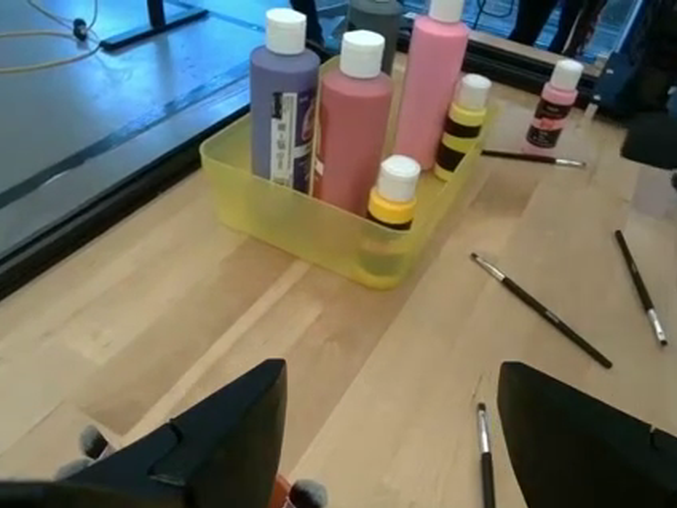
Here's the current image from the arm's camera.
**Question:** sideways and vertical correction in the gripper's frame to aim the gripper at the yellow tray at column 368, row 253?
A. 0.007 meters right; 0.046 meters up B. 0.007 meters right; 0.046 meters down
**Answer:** B.

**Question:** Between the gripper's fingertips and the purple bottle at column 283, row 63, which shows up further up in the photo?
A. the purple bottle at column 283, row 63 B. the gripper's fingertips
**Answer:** A.

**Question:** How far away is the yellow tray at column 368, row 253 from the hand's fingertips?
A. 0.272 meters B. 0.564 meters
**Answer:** A.

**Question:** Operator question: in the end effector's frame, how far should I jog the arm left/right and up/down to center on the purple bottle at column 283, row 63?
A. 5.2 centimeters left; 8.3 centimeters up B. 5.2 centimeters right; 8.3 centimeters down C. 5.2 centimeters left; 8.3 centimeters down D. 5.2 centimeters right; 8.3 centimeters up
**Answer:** A.

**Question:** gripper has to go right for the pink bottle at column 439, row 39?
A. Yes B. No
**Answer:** A.

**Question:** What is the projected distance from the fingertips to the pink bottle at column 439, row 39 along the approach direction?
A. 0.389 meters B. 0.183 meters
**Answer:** A.

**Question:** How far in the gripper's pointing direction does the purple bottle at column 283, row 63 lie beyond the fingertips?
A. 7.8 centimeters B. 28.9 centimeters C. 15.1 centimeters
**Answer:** B.

